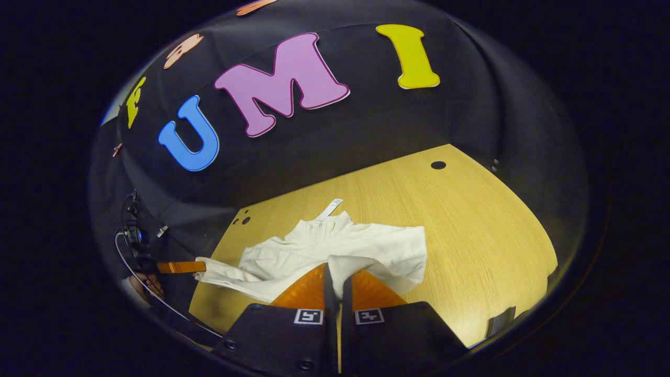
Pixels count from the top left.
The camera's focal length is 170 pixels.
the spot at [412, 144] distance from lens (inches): 22.2
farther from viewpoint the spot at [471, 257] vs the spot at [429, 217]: spot at [429, 217]
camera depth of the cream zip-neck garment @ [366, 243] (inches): 15.2
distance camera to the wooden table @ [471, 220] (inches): 12.3
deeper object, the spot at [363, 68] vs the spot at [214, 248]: spot at [214, 248]
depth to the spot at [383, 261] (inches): 12.9
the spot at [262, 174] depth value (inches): 23.6
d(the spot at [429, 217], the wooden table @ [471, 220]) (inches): 4.7
